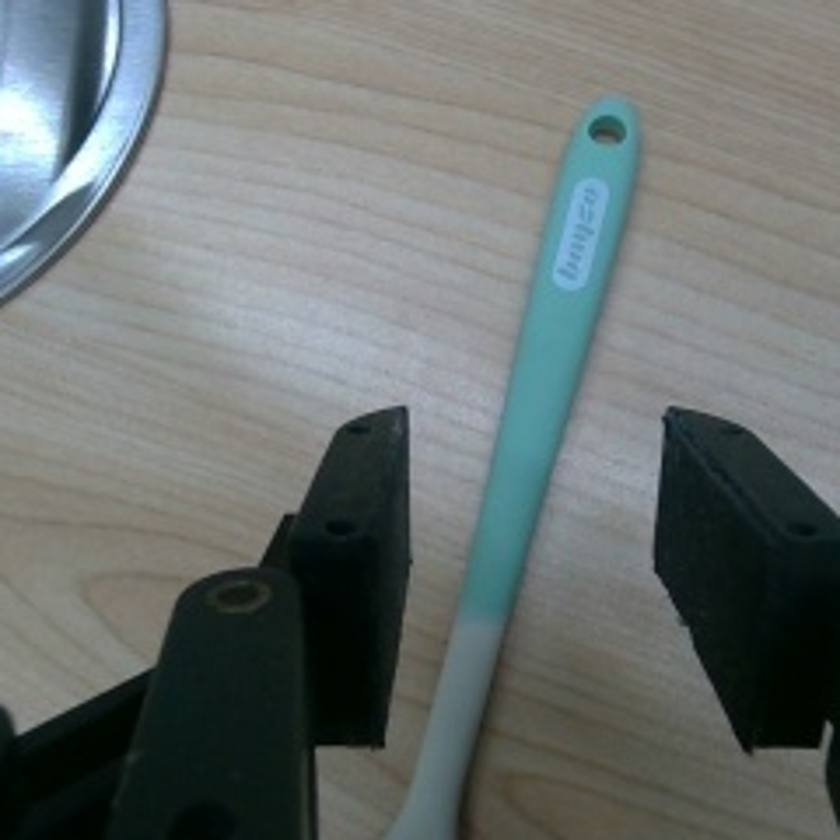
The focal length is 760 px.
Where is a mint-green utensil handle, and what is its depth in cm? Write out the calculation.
Position in the image: (582, 222)
Edge pixels: (473, 615), (620, 100)
Apparent size = √((620 - 473)² + (615 - 100)²) = 536 px
Physical size ≈ 10.9 cm
Depth = focal length · physical size / apparent size = 760 · 10.9 / 536 = 15.5 cm
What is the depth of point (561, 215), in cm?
15.5
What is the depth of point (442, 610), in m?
0.145
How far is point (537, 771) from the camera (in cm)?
13.8
